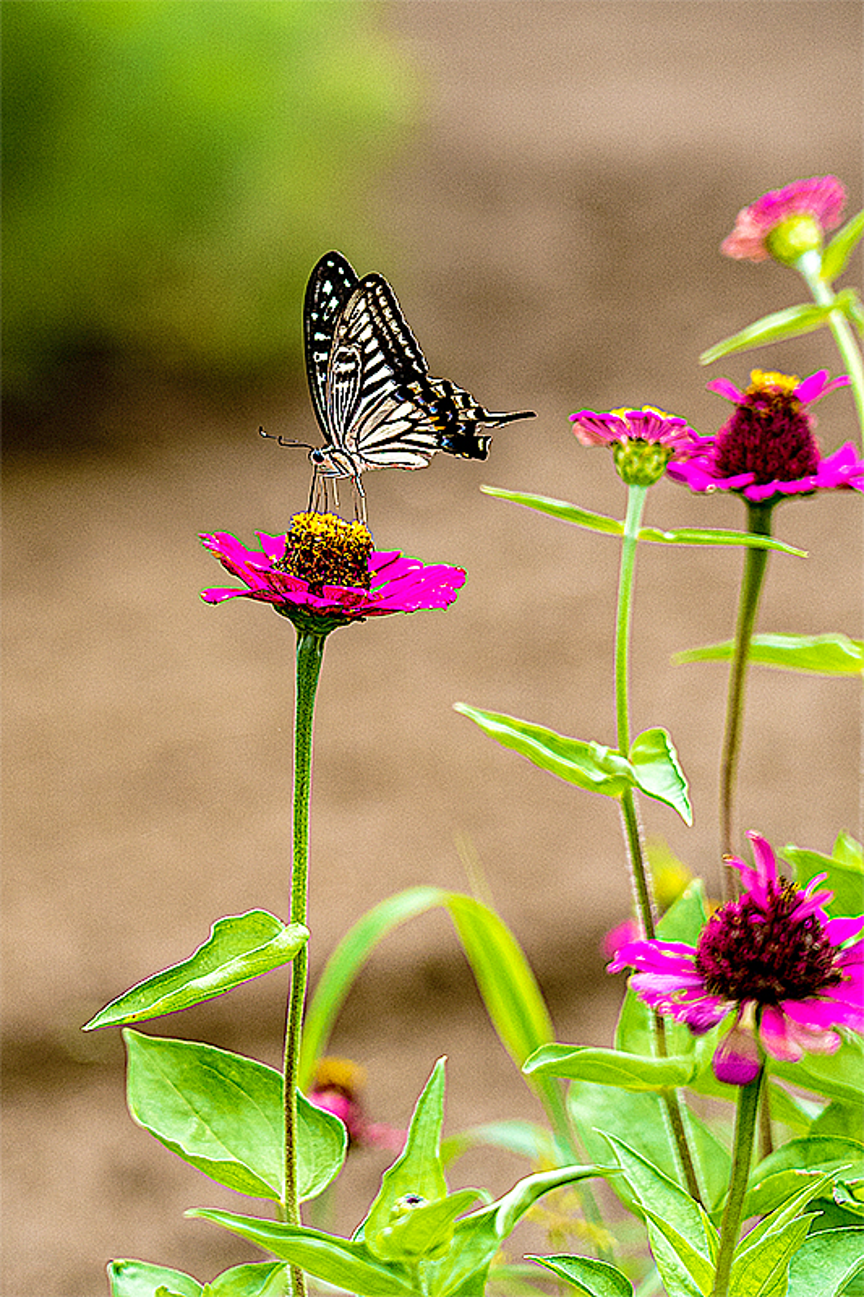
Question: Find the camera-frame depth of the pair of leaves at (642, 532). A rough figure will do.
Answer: Approximately 53 cm

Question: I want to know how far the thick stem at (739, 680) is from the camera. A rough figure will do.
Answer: Approximately 55 cm

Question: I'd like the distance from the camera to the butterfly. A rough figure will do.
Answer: Approximately 56 cm

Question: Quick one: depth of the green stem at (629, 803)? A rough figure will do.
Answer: Approximately 51 cm

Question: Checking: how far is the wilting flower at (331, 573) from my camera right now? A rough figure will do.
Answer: Approximately 50 cm

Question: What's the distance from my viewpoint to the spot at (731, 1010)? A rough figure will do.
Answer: Approximately 46 cm

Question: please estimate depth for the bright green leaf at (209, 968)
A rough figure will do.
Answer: Approximately 46 cm

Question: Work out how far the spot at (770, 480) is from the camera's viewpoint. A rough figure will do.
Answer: Approximately 56 cm

